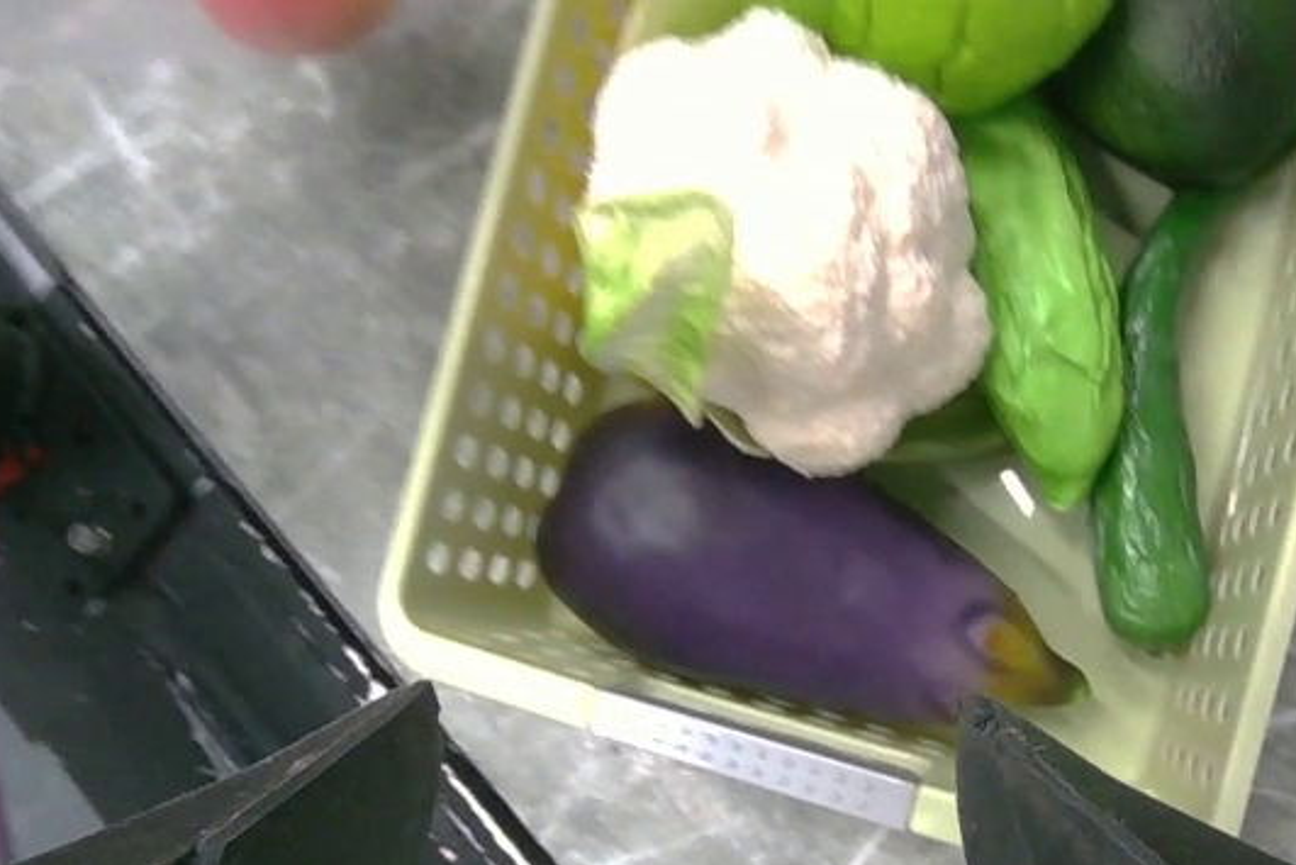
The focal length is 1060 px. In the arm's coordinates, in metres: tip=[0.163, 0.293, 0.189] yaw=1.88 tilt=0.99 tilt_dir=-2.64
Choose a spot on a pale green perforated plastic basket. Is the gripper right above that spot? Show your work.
Pale green perforated plastic basket: pixel (486, 634)
Spot straight below the gripper: (849, 698)
Offset right in the image ≈ -0.100 m
Offset up in the image ≈ 0.017 m
Image right, in the arm's axes = (cos(yaw), sin(yaw)) = (cos(1.88), sin(1.88)) = (-0.304, 0.953)
Image up, in the arm's axes = (-sin(yaw), cos(yaw)) = (-0.953, -0.304)
Move = offset right · image right + offset up · image up = -0.100 · (-0.304, 0.953) + 0.017 · (-0.953, -0.304) = (0.014, -0.100) m
New position = tip + move = (0.163, 0.293) + (0.014, -0.100) = (0.177, 0.193) m
Length of the move = √(0.014² + (-0.100)²) = 0.101 m
Lined up (within 0.02 m)? 0.101 ≥ 0.02, so no
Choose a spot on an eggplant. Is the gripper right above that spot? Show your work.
Eggplant: pixel (766, 578)
Spot straight below the gripper: (849, 698)
Offset right in the image ≈ -0.018 m
Offset up in the image ≈ 0.030 m
Image right, in the arm's axes = (cos(yaw), sin(yaw)) = (cos(1.88), sin(1.88)) = (-0.304, 0.953)
Image up, in the arm's axes = (-sin(yaw), cos(yaw)) = (-0.953, -0.304)
Move = offset right · image right + offset up · image up = -0.018 · (-0.304, 0.953) + 0.030 · (-0.953, -0.304) = (-0.023, -0.026) m
New position = tip + move = (0.163, 0.293) + (-0.023, -0.026) = (0.140, 0.267) m
Length of the move = √((-0.023)² + (-0.026)²) = 0.035 m
Lined up (within 0.02 m)? 0.035 ≥ 0.02, so no
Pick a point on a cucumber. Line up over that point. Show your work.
Cucumber: pixel (1153, 561)
Spot straight below the gripper: (849, 698)
Offset right in the image ≈ 0.076 m
Offset up in the image ≈ 0.034 m
Image right, in the arm's axes = (cos(yaw), sin(yaw)) = (cos(1.88), sin(1.88)) = (-0.304, 0.953)
Image up, in the arm's axes = (-sin(yaw), cos(yaw)) = (-0.953, -0.304)
Move = offset right · image right + offset up · image up = 0.076 · (-0.304, 0.953) + 0.034 · (-0.953, -0.304) = (-0.056, 0.062) m
New position = tip + move = (0.163, 0.293) + (-0.056, 0.062) = (0.107, 0.355) m
Length of the move = √((-0.056)² + 0.062²) = 0.084 m
Lined up before moving (within 0.02 m)? 0.084 ≥ 0.02, so no
